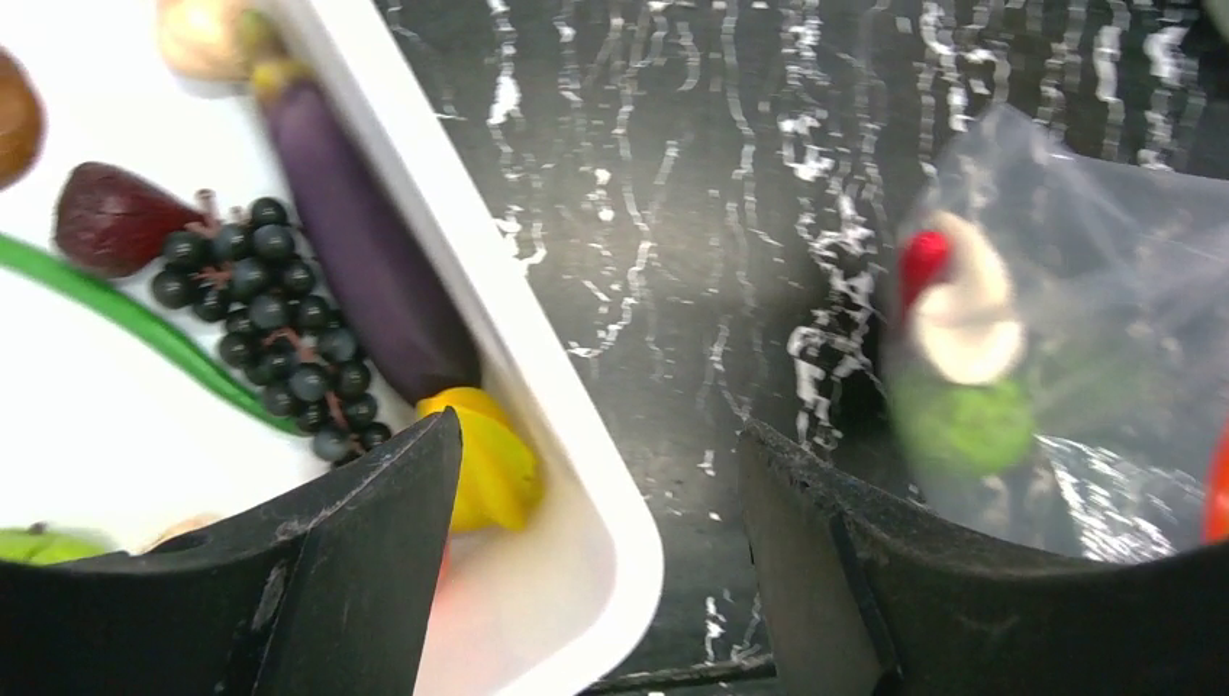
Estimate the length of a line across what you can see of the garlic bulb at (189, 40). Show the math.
True size ~ 3.2 cm
Edge pixels: (158, 40), (235, 40)
Apparent size = 235 - 158 = 77 px
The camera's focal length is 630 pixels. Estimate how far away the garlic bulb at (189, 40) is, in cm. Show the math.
Distance = focal length * true size / apparent size = 630 * 3.2 / 77 = 26.2 cm
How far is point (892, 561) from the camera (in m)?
0.069
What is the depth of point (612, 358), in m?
0.368
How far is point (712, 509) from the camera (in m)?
0.388
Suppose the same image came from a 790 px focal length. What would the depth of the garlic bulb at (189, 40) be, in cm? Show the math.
Distance = focal length * true size / apparent size = 790 * 3.2 / 77 = 32.8 cm
